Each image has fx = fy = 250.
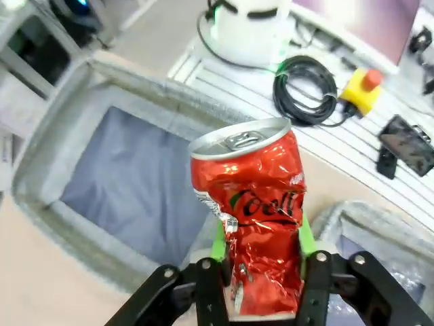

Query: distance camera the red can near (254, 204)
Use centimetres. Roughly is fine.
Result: 11 cm
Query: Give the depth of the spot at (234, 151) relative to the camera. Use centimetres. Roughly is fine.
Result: 11 cm
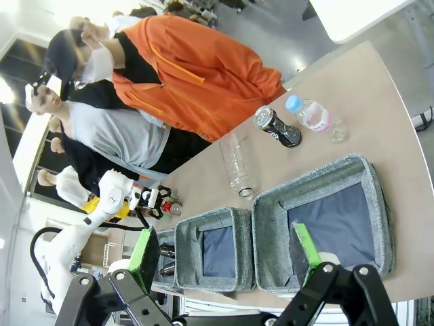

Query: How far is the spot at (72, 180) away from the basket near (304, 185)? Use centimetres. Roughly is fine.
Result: 230 cm
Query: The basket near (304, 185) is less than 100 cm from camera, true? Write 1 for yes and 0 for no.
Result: 1
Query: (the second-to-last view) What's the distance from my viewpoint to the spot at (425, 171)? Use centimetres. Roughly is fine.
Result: 37 cm
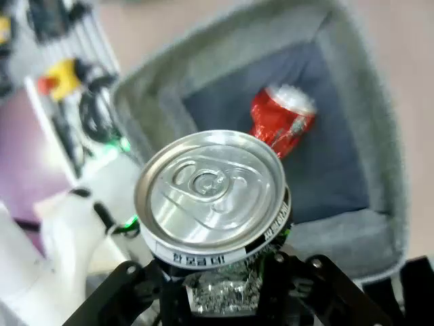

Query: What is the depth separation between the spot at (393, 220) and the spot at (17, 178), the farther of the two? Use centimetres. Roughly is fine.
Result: 33 cm
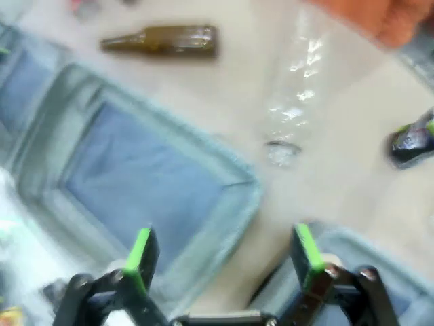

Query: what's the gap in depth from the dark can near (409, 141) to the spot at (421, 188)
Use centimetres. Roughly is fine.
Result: 5 cm
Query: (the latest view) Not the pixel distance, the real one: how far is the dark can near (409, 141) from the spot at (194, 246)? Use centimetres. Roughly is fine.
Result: 32 cm
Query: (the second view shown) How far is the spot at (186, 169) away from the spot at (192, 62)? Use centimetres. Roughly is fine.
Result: 51 cm
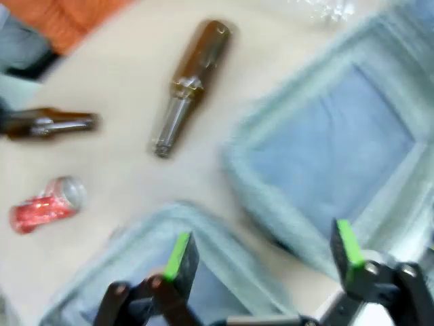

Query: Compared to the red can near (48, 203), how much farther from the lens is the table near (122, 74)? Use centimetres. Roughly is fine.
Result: 5 cm
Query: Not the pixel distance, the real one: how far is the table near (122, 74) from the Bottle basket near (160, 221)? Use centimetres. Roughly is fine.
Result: 23 cm
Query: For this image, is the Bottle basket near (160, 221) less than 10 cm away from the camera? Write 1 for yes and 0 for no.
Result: 0
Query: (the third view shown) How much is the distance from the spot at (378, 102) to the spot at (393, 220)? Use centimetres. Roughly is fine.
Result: 14 cm
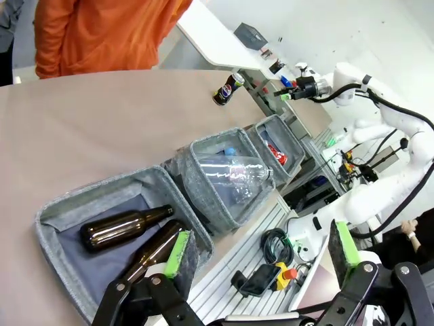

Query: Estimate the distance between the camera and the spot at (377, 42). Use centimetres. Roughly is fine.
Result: 252 cm
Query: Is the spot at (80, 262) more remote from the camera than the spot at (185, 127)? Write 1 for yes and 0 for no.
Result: 0
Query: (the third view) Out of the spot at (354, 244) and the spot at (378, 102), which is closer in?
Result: the spot at (378, 102)
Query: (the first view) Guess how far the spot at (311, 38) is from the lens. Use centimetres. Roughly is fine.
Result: 49 cm
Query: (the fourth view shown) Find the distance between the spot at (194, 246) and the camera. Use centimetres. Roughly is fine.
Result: 31 cm
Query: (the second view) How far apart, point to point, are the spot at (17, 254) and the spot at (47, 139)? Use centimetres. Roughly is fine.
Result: 264 cm
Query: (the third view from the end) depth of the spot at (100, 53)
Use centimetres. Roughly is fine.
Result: 38 cm
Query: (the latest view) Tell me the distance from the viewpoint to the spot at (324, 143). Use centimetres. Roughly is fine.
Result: 209 cm
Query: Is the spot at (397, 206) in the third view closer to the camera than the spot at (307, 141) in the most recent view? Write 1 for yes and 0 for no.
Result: 1
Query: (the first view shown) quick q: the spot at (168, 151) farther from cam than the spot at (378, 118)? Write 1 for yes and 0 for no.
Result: 0
